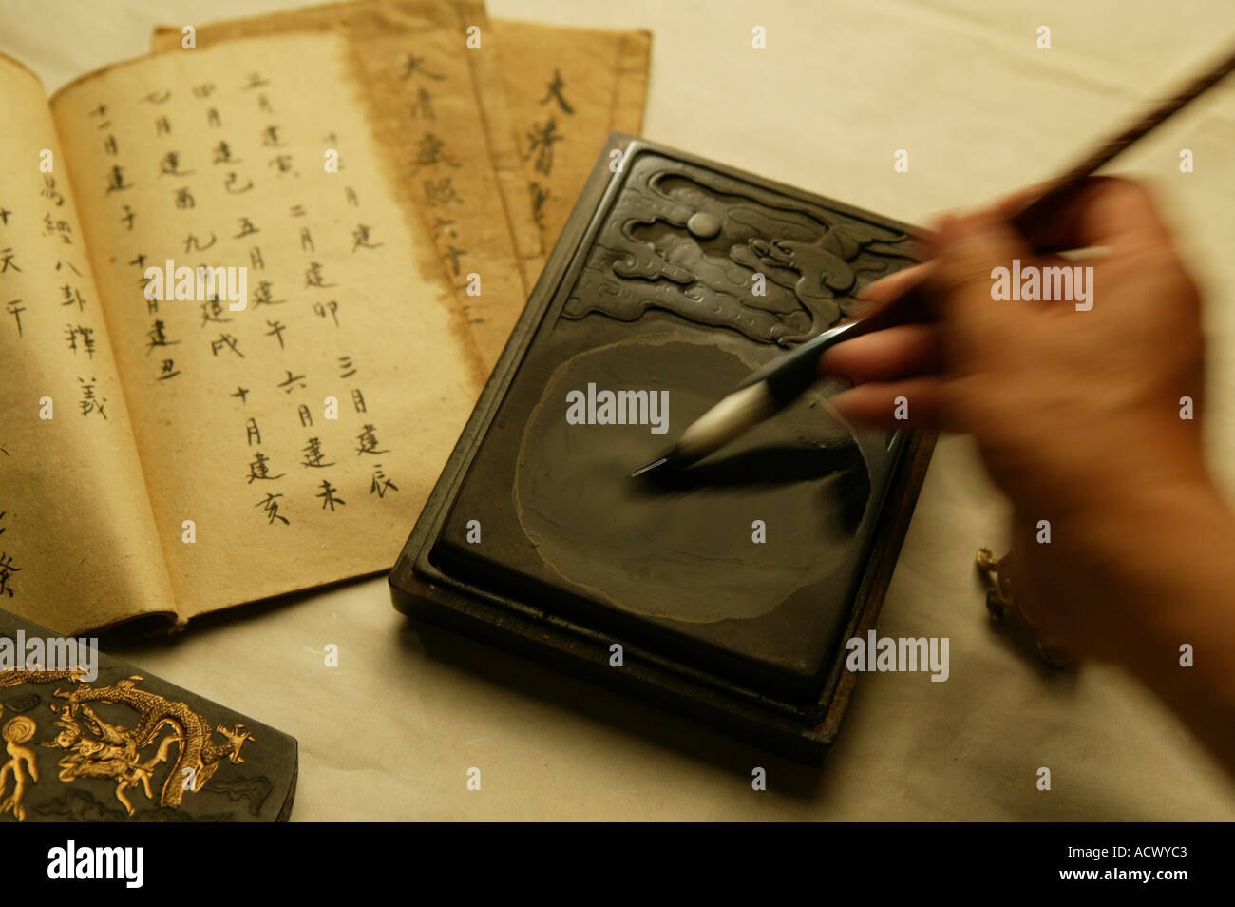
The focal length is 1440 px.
Question: Estimate depth: the small brass object.
Answer: 48.6cm

Question: Is the point at [145, 212] or is the point at [350, 762] the farther one from the camera?
Answer: the point at [145, 212]

Question: What distance separates the aged paper page seen at [304, 335] from the camera?
Answer: 52.4cm

Question: What's the straight distance from the aged paper page seen at [304, 335] over to the small brass object seen at [1012, 609]?
Answer: 26.8cm

Question: Depth reading at the point at [1140, 304]?
Answer: 39.5cm

